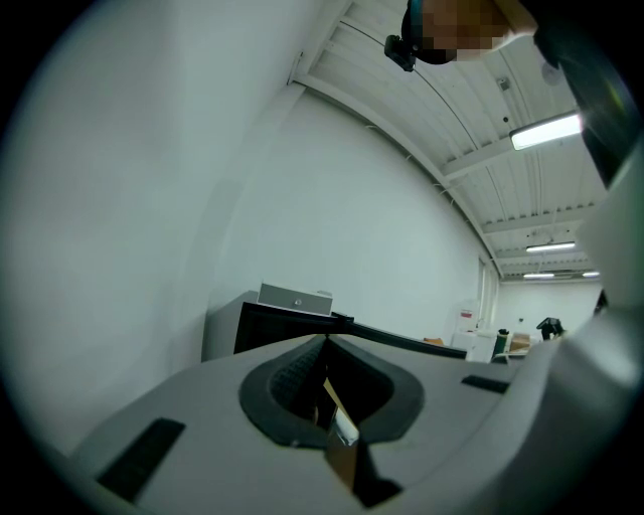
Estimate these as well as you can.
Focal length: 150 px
Prompt: What's the z-distance of the spot at (339, 204) from the camera?
a) 536mm
b) 984mm
Response: b

Prompt: Is the spot at (358, 183) nearer to the camera than the spot at (410, 178), or the other way round?
a) the spot at (358, 183)
b) the spot at (410, 178)
Response: a

Prompt: Please tell me the depth of the spot at (234, 273) as seen from the camera.
a) 700mm
b) 1959mm
c) 1171mm
Response: a

Prompt: Depth of the spot at (274, 146) from the viewer?
a) 2124mm
b) 1325mm
c) 827mm
d) 3403mm
Response: c

